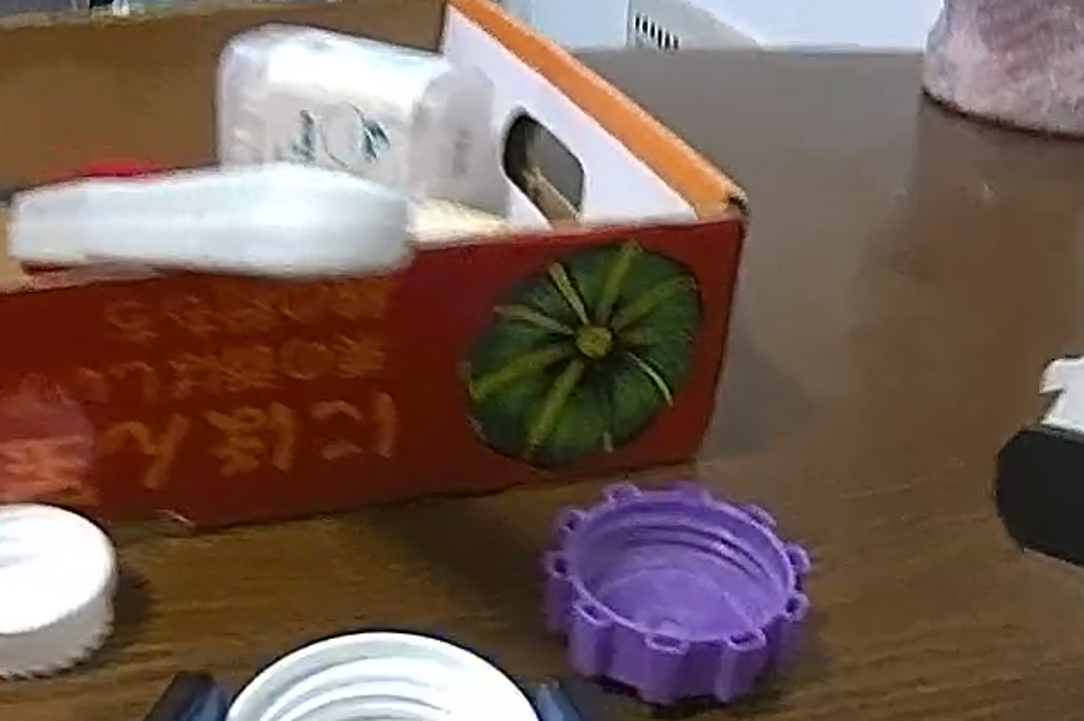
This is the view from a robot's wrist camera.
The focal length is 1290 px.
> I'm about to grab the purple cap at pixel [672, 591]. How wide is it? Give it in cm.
5.3
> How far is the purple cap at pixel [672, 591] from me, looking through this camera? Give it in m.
0.260
